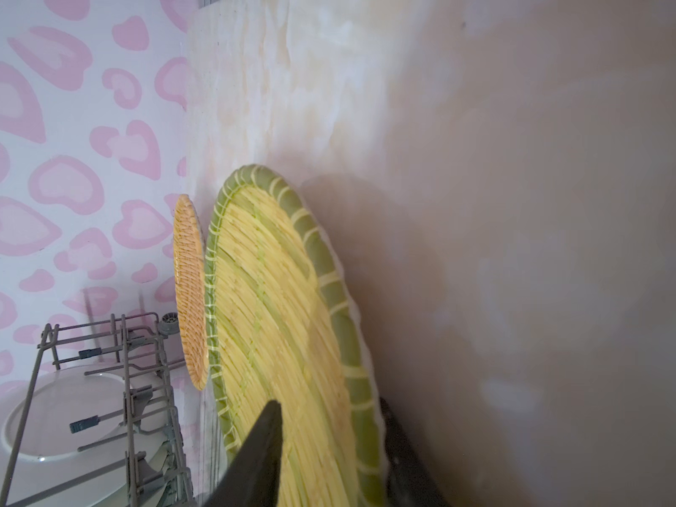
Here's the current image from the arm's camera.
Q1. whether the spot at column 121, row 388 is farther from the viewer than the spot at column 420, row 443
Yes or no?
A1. yes

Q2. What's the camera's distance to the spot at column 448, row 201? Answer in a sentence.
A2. The spot at column 448, row 201 is at a depth of 7.1 cm.

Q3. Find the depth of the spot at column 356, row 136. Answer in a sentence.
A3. The distance from the camera to the spot at column 356, row 136 is 9.6 cm.

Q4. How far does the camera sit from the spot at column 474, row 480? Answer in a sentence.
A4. The image puts the spot at column 474, row 480 at a depth of 7.0 cm.

